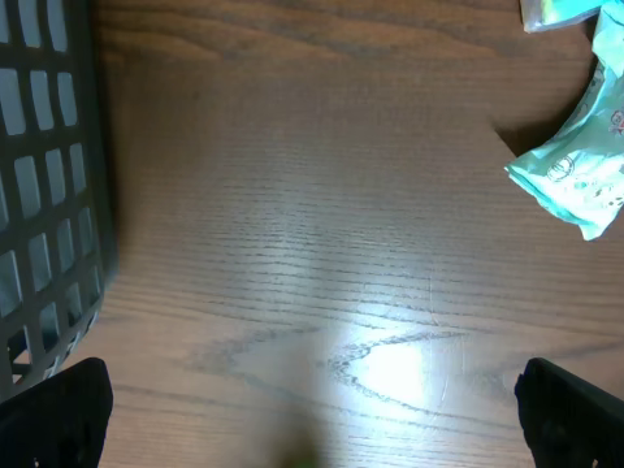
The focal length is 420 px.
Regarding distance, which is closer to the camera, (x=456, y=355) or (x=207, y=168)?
(x=207, y=168)

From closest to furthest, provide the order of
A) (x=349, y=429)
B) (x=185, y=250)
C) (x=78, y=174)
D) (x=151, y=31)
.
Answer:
1. (x=78, y=174)
2. (x=151, y=31)
3. (x=185, y=250)
4. (x=349, y=429)

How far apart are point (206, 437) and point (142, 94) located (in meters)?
0.272

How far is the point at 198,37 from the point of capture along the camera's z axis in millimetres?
251

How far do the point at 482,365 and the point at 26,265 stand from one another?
289mm

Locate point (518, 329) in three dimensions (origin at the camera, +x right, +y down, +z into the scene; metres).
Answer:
(0.143, 0.067, 0.293)

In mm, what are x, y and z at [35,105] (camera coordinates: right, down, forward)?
(-125, -58, 188)

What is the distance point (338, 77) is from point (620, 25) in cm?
14.2

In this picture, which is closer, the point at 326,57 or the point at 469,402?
the point at 326,57

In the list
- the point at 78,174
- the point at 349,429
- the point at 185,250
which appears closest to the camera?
the point at 78,174

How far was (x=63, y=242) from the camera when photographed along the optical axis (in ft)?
0.710

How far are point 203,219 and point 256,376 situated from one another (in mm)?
129

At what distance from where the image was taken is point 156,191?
0.285 m

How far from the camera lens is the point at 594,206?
23.0 centimetres

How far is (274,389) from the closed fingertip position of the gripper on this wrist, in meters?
0.249

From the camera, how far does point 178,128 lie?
269 mm

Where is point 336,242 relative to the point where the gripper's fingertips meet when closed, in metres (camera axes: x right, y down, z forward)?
(0.017, -0.028, 0.189)

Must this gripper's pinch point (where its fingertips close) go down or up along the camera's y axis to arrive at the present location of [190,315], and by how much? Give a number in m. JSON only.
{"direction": "down", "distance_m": 0.026}

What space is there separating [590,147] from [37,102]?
0.885ft

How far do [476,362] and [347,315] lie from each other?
99mm

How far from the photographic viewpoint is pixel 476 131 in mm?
254

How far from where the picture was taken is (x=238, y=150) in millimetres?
270

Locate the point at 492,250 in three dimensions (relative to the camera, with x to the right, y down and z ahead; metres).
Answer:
(0.118, 0.011, 0.277)

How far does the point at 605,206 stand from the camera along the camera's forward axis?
230mm

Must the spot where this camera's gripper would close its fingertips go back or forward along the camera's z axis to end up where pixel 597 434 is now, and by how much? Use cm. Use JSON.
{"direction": "back", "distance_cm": 2.8}

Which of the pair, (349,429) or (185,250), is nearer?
(185,250)

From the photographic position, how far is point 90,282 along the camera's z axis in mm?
251
